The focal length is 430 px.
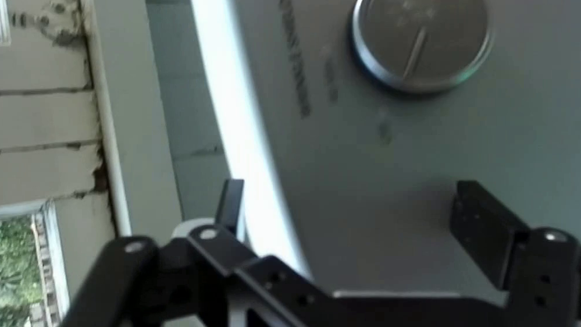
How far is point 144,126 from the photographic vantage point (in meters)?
0.36

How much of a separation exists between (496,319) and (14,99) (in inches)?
15.05

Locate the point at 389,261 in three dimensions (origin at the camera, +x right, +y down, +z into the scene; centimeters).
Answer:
(3.7, 3.6, 16.2)

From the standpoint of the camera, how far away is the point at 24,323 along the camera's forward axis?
370 mm

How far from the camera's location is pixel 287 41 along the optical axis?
0.540 ft

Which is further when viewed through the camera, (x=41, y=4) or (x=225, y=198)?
(x=41, y=4)

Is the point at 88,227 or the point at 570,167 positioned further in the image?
the point at 88,227

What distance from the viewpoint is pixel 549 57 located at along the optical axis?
17.0cm

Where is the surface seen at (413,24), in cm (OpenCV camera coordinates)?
(4.2, -4.8, 14.9)

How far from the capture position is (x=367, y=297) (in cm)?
9.8

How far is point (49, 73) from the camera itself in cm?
35.8

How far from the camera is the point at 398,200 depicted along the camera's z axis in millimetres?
163

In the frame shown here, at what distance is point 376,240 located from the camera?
163 mm

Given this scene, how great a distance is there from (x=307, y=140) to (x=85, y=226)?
0.29 metres

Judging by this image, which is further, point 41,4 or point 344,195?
point 41,4

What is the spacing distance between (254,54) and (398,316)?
0.11 m

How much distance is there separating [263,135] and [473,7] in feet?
0.28

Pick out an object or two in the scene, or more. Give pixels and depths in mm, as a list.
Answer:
- knob (422, 26): 149 mm
